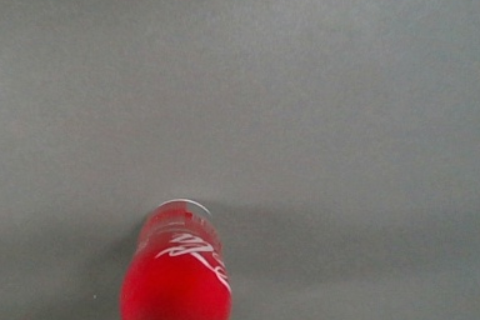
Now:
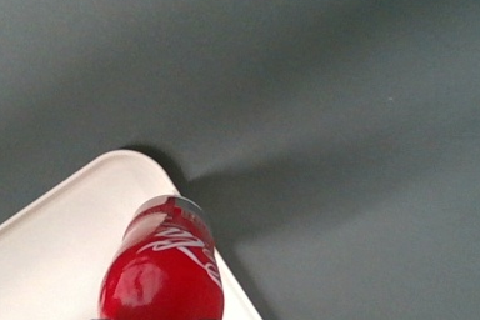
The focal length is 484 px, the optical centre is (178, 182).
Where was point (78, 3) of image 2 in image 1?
out of view
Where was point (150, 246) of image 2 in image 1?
moved
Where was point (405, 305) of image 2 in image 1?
out of view
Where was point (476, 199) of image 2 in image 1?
[25, 101]
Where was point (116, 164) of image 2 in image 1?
out of view
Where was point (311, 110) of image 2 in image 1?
out of view
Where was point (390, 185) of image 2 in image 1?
out of view
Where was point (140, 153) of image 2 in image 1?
out of view
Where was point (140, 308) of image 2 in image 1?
moved
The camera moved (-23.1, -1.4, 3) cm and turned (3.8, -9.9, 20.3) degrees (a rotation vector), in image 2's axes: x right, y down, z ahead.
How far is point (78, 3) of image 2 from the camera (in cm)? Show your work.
Match in image 1: out of view, so can't triangulate
Estimated depth ~ 30.7 cm
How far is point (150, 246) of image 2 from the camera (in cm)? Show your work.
Match in image 1: it moved, so can't triangulate
Estimated depth ~ 17.8 cm
